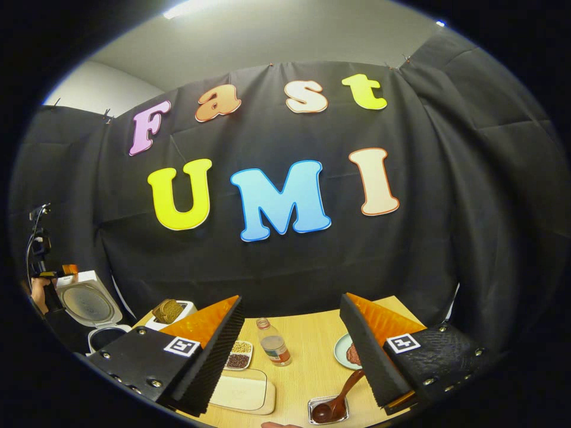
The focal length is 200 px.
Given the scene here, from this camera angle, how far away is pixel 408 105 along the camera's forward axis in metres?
0.717

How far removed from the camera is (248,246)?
750 mm

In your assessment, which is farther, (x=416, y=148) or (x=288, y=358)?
(x=416, y=148)

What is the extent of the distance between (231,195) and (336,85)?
858 mm

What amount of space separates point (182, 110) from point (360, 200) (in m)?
1.006

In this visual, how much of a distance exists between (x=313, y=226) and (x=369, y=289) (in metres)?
0.412

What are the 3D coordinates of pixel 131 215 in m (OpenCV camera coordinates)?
(-0.780, 0.004, 0.733)

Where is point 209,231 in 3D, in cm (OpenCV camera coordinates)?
(-31.6, 8.2, 75.2)

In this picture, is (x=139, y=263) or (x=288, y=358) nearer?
(x=288, y=358)

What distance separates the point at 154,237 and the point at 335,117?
1.060m

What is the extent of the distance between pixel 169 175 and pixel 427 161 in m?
1.204

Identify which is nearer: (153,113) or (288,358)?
(288,358)

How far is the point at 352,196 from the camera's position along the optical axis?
74.5 centimetres

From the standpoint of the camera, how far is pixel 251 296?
74.7cm

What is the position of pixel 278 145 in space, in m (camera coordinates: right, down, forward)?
(-0.032, -0.327, 0.758)

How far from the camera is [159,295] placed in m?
0.758

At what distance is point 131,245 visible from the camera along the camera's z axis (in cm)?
73.5

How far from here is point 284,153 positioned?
757mm

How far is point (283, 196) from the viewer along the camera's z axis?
750mm

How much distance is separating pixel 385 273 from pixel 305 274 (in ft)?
1.167

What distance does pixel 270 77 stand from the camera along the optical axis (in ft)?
2.561
